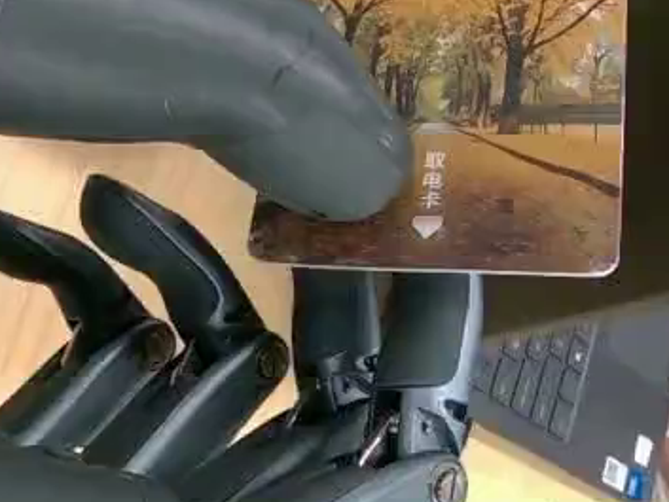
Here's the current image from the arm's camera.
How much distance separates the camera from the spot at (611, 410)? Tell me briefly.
Around 47.2 centimeters.
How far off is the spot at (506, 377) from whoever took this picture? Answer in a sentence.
It's roughly 41.3 centimeters from the lens.
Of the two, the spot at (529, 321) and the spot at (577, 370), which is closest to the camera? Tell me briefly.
Closer: the spot at (529, 321)
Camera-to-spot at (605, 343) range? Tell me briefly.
47.2 centimeters.
